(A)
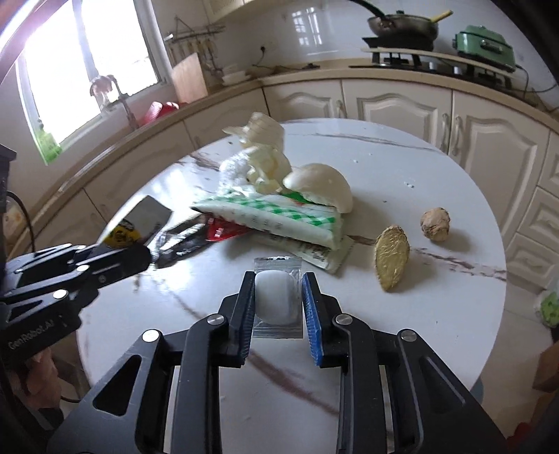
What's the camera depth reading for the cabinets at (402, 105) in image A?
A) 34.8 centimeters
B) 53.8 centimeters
B
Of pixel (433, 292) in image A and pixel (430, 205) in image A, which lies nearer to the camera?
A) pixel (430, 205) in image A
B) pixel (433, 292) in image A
B
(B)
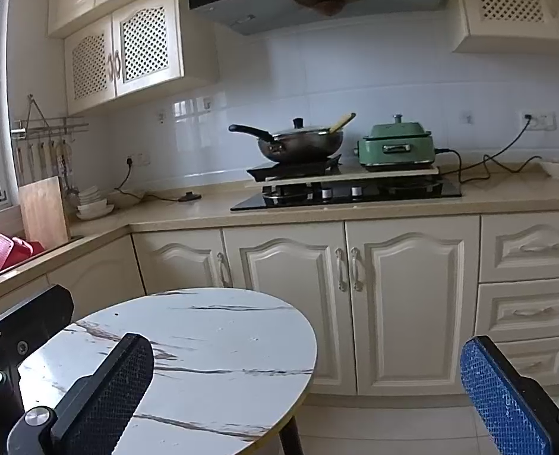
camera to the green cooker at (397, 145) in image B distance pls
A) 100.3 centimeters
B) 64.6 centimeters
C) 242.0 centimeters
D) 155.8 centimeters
A
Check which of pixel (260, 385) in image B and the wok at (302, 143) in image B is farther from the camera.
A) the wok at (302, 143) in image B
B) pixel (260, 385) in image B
A
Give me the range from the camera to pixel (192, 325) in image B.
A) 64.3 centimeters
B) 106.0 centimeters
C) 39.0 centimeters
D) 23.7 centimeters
A
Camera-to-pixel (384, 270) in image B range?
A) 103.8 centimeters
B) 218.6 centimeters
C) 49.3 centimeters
A
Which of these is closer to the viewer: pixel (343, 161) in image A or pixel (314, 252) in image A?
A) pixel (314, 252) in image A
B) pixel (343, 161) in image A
A
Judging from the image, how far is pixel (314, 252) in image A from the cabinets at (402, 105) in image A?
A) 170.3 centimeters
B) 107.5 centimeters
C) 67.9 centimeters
C
